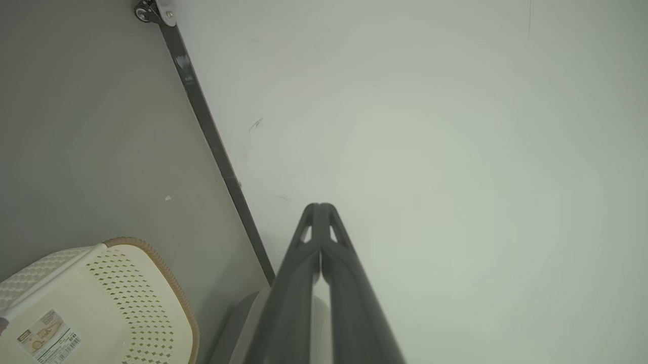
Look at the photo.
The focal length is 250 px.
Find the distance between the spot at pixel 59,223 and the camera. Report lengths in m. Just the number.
0.382
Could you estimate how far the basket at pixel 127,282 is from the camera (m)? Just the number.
0.431
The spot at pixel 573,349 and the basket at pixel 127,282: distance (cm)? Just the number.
168.4
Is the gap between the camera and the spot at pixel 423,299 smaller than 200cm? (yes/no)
Yes
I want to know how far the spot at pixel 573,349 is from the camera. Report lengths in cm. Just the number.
102.2
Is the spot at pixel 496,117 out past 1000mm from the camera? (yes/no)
No
